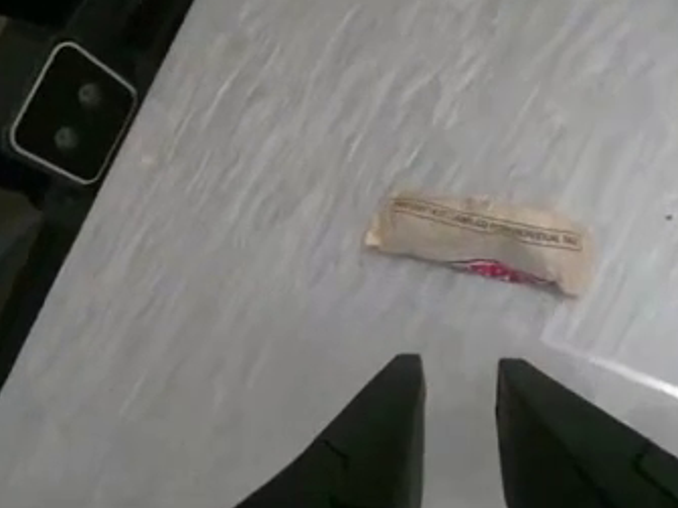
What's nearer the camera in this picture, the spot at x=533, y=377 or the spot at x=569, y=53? The spot at x=533, y=377.
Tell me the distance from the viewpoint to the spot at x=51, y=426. 25.4 centimetres.
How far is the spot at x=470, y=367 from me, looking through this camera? 21.4 centimetres.
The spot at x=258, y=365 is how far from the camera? 23.6 centimetres.
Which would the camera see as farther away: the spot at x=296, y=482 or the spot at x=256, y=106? The spot at x=256, y=106.
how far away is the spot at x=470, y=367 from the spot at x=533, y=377 12.3 centimetres.
